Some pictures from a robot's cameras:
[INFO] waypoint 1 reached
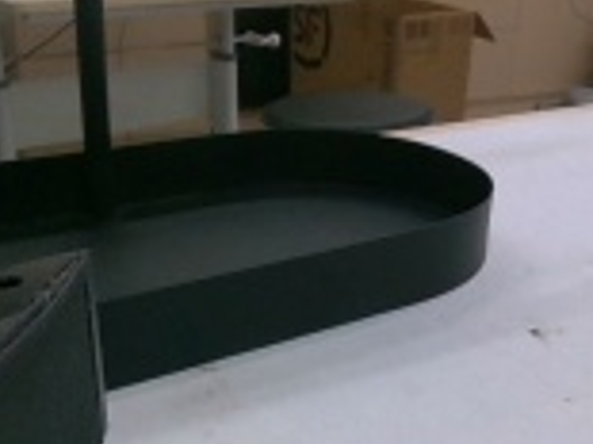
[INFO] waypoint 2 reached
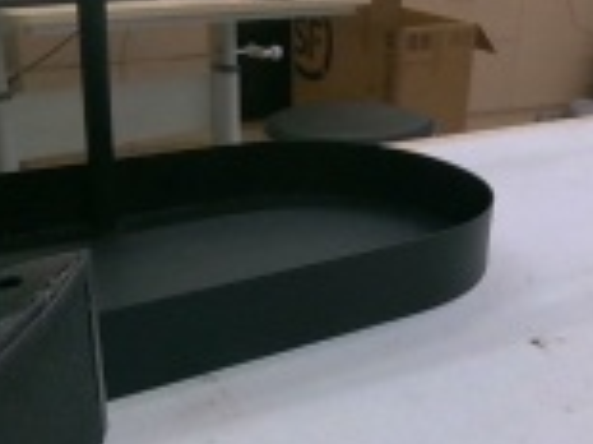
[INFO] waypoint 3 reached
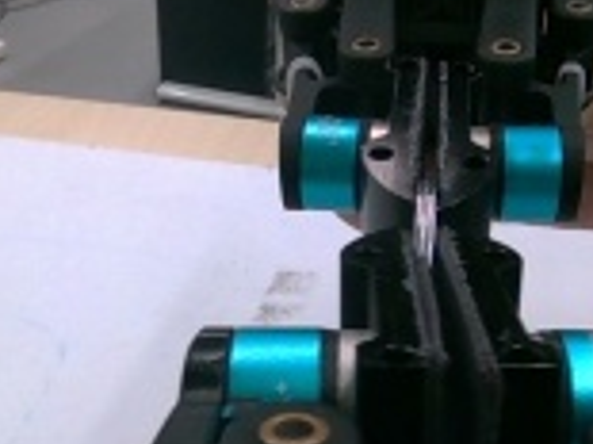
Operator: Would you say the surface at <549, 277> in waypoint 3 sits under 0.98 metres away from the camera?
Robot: yes
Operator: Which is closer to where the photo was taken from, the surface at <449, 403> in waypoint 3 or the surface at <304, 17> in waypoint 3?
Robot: surface at <449, 403> in waypoint 3
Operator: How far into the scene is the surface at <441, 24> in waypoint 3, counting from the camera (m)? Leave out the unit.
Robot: 0.186
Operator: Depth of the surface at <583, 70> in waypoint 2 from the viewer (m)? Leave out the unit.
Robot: 3.395
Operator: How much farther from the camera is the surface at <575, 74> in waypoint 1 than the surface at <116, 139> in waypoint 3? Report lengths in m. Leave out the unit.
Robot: 2.764
